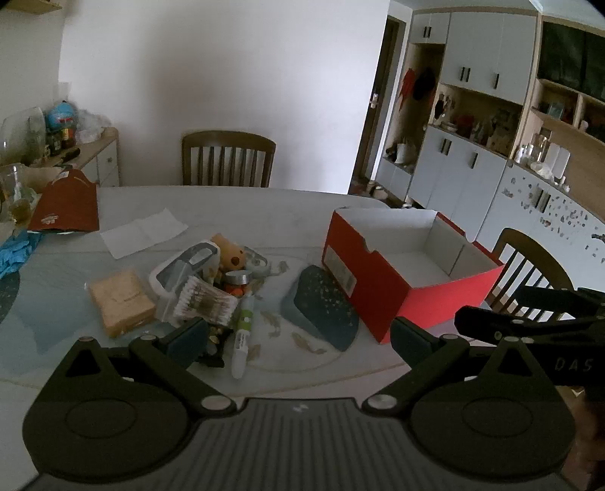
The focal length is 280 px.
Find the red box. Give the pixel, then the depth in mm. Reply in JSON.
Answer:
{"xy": [363, 276], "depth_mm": 416}

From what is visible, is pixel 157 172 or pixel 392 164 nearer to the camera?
pixel 157 172

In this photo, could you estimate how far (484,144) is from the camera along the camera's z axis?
2066 millimetres

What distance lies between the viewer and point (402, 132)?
9.975ft

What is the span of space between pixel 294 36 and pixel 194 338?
1.437 metres

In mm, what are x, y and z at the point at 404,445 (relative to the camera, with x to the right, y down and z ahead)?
(21, 39, 44)

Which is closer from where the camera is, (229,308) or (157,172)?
(229,308)

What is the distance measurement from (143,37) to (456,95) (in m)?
2.768

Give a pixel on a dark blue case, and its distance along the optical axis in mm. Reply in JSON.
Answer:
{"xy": [184, 267], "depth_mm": 348}

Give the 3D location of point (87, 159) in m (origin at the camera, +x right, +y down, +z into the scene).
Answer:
(-0.774, -0.334, 0.772)

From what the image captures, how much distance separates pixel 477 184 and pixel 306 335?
7.385 feet

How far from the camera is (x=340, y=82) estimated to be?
4.190 feet

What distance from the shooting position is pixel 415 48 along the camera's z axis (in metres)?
2.437

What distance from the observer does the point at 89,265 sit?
0.404 m

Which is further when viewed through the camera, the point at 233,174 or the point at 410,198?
the point at 410,198

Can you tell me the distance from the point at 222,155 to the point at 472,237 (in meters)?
2.006

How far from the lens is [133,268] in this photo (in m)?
0.425

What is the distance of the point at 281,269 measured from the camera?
1.646 feet

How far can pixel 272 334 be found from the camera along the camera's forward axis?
375mm
